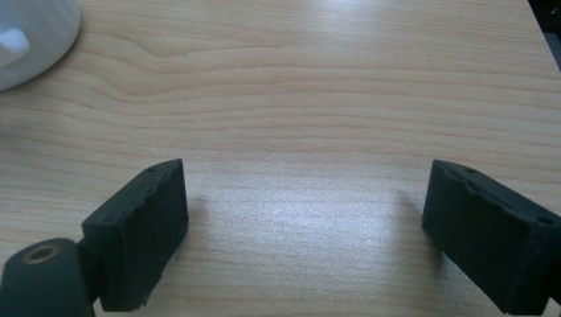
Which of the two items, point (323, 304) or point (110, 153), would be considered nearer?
point (323, 304)

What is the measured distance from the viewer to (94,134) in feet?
0.39

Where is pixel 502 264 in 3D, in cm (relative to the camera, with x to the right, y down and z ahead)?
(4.9, 2.3, 6.3)

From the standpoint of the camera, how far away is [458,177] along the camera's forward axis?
0.245ft

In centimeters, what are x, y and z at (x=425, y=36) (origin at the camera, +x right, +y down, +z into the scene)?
(7.6, -6.4, 14.8)

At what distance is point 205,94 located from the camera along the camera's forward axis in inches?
5.11

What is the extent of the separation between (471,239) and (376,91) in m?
0.08

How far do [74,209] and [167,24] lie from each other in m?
0.10

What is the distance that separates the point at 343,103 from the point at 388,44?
4.7cm

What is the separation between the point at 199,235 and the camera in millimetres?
101

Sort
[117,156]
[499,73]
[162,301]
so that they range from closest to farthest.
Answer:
[162,301], [117,156], [499,73]

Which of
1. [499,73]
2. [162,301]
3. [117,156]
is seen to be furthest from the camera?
[499,73]

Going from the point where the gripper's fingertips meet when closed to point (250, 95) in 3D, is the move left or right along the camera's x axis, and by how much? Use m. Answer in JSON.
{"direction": "left", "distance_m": 0.022}

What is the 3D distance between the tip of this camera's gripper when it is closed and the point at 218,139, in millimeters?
38

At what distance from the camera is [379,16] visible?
15.5 centimetres

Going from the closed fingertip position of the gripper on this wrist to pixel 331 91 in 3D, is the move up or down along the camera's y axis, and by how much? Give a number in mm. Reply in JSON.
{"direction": "up", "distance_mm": 39}

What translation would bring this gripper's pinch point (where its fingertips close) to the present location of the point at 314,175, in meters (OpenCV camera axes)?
(0.005, -0.002, -0.001)

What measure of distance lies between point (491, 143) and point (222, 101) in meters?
0.12

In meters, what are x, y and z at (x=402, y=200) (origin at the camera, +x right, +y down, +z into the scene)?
(0.046, 0.015, 0.107)

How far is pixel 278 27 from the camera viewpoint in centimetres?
15.1

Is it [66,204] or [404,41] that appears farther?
[404,41]

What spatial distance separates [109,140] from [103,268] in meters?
0.07

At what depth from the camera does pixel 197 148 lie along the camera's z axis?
0.12 meters

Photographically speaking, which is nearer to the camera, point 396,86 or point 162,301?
point 162,301

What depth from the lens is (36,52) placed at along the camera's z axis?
125 mm

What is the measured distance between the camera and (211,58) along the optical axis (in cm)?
14.0

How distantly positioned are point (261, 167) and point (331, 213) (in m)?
0.03
